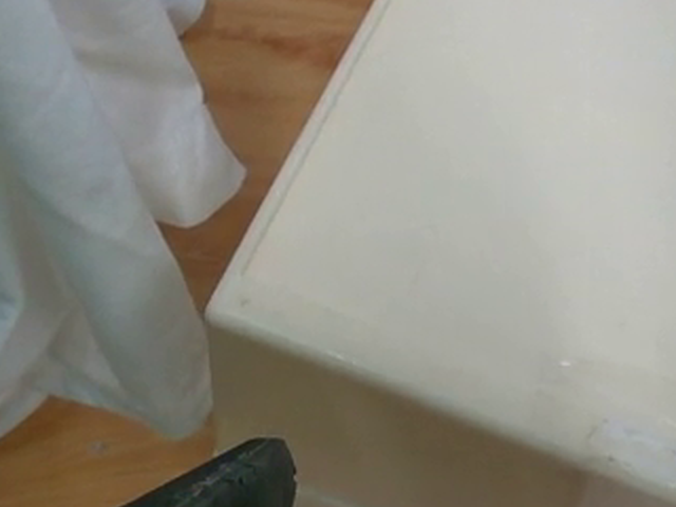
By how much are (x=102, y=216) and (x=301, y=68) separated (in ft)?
1.06

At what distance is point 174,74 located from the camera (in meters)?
0.23

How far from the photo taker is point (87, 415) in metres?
0.40

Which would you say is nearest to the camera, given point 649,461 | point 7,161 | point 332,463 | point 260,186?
point 649,461

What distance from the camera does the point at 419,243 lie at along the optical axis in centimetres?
17.3

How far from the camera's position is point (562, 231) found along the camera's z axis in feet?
0.59

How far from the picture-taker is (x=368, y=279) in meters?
0.17

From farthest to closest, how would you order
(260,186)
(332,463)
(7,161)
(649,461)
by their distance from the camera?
(260,186), (332,463), (7,161), (649,461)

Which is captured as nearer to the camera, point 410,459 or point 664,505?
point 664,505

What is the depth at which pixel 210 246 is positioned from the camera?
441 millimetres

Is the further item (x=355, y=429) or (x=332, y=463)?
(x=332, y=463)

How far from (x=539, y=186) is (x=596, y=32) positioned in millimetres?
47

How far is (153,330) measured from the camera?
0.22 m

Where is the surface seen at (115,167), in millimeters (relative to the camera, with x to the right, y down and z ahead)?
(-40, -15, 185)

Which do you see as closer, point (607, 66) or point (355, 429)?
point (355, 429)

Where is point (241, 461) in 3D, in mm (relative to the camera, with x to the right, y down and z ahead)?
(-13, 30, 136)

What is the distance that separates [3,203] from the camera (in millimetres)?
200

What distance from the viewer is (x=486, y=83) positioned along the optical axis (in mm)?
195

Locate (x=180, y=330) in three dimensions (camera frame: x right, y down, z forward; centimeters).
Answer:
(-3.5, 1.8, 22.4)

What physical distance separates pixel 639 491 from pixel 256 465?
69 millimetres

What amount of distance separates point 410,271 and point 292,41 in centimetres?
35.3

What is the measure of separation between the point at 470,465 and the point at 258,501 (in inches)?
2.12
